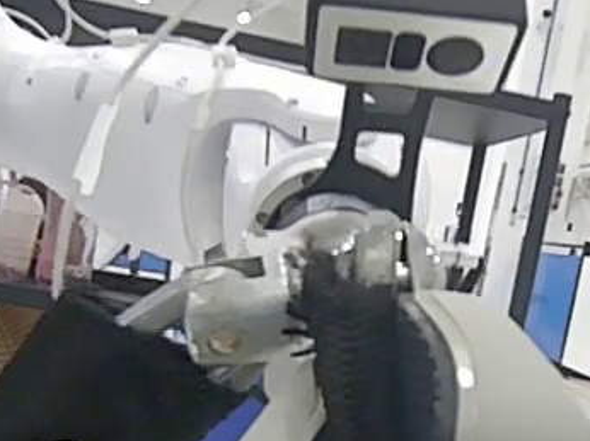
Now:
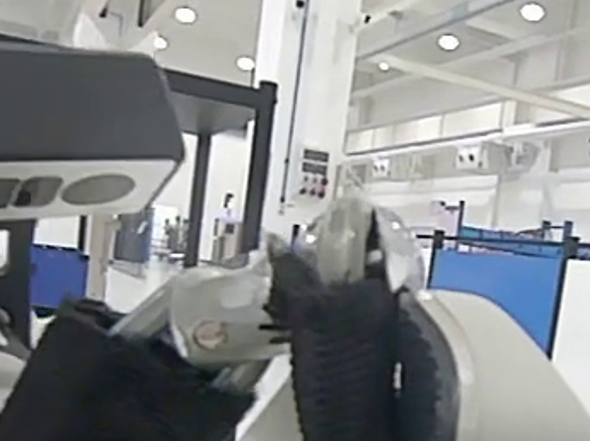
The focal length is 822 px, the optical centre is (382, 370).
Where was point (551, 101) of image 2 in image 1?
out of view
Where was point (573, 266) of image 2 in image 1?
out of view
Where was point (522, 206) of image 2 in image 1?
out of view
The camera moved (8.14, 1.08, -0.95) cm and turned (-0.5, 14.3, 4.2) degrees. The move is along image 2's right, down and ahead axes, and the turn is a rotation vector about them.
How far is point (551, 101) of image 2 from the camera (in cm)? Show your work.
Match in image 1: out of view, so can't triangulate
Estimated depth ≈ 538.3 cm
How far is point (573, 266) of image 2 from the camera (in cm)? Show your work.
Match in image 1: out of view, so can't triangulate
Estimated depth ≈ 397.4 cm
